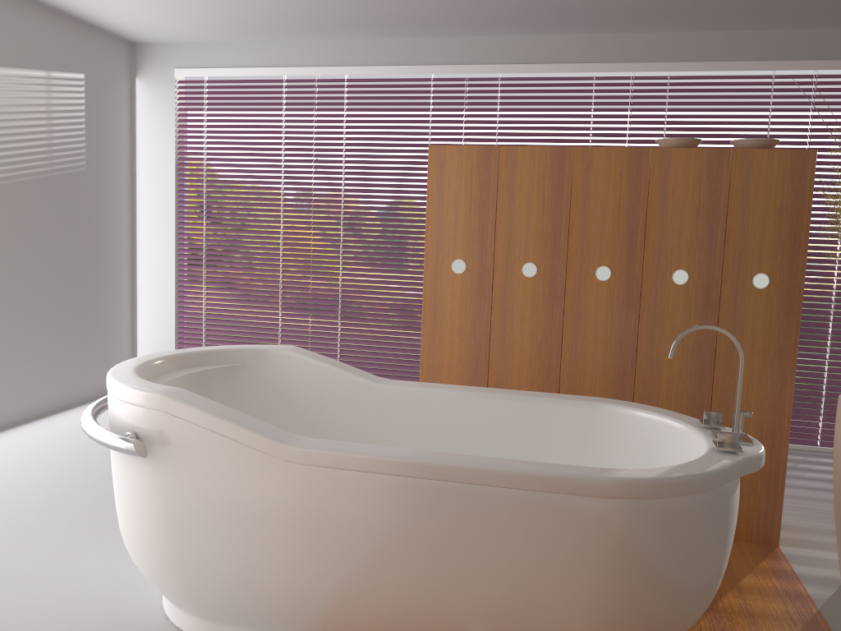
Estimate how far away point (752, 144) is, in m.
2.713
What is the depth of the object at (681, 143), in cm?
279.4
